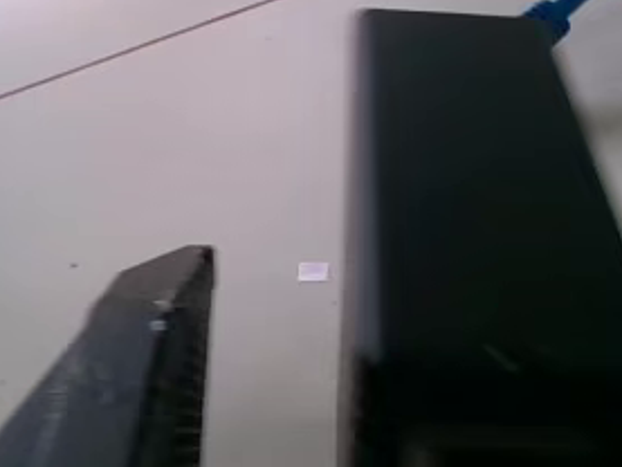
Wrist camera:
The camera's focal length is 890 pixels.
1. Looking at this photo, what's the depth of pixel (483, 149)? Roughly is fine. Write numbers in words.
Eight centimetres
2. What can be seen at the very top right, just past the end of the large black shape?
It is a bright blue object, only partly in view, and it isn't clear what it is.
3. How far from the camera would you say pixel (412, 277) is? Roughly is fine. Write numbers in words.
Seven centimetres
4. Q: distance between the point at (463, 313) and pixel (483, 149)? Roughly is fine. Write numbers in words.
Two centimetres
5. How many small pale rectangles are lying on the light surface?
There is one small pale rectangle.
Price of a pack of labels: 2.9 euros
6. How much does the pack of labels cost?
The pack of labels costs 2.9 euros.
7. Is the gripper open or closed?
It looks open.
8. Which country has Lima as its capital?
Peru
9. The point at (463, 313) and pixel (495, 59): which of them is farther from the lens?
Pixel (495, 59)
